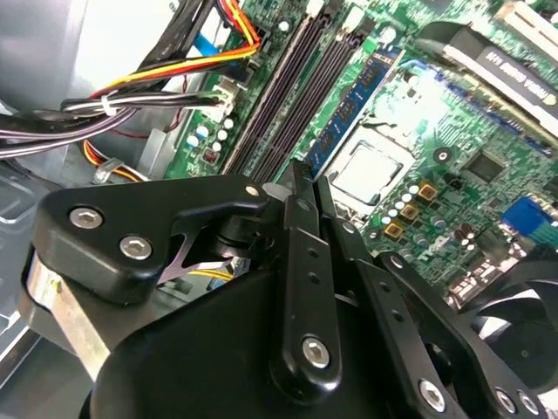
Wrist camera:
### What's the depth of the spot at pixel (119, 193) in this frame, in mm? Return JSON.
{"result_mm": 86}

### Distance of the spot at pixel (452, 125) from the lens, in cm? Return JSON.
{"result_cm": 21.9}

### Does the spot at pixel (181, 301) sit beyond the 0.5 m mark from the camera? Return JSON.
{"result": false}

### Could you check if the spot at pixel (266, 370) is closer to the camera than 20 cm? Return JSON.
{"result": true}

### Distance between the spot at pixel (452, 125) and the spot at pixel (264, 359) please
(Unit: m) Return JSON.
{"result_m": 0.206}

